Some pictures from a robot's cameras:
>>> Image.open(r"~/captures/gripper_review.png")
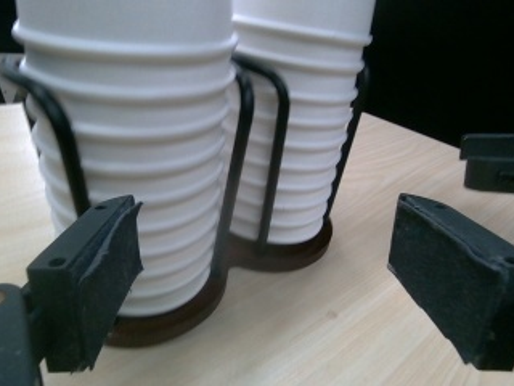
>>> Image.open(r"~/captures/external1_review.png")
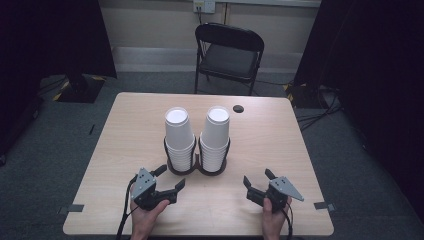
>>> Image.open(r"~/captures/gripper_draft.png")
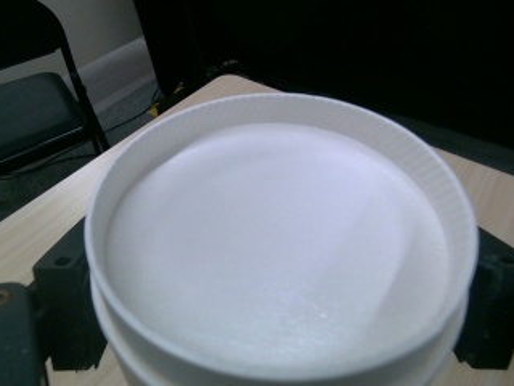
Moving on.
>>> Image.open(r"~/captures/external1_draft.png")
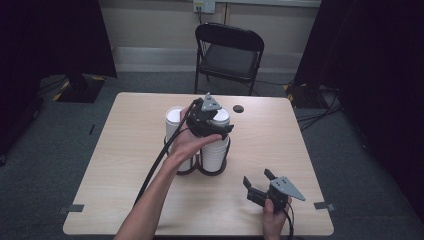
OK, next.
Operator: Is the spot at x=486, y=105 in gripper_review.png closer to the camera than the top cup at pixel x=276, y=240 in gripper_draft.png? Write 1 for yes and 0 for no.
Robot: 0
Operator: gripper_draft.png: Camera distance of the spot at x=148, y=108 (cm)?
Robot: approx. 166.7 cm
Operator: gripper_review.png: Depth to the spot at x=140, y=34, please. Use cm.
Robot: approx. 10.9 cm
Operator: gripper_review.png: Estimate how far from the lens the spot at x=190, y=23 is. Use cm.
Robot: approx. 11.6 cm
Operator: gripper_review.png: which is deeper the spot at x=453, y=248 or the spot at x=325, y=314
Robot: the spot at x=325, y=314
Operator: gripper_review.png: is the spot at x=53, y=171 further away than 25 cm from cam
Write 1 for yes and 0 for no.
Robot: 0
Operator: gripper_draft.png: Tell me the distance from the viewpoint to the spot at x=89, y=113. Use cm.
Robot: approx. 97.2 cm
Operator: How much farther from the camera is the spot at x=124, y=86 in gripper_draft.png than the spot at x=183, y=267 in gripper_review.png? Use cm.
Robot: 157.0 cm
